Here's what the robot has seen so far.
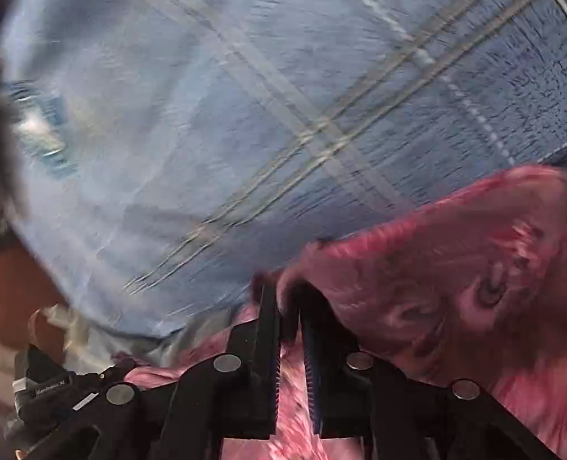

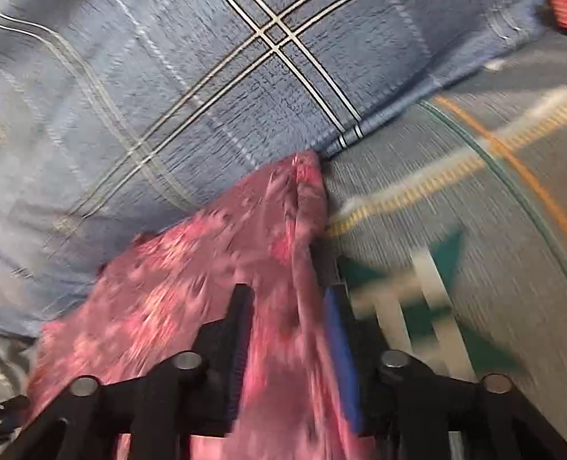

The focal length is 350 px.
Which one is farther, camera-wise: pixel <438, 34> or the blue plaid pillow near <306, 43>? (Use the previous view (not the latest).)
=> The blue plaid pillow near <306, 43>.
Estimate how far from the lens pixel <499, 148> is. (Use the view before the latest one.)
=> Pixel <499, 148> sits about 13.9 cm away.
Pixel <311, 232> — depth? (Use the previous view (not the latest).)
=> Pixel <311, 232> sits about 21.9 cm away.
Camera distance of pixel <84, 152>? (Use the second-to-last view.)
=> 24.3 cm.
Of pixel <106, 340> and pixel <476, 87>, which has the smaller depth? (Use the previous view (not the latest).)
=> It's pixel <476, 87>.
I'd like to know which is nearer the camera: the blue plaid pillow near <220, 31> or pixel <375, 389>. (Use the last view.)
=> Pixel <375, 389> sits closer.
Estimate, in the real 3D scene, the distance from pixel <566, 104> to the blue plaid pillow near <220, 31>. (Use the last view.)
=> Just about 24.1 cm.
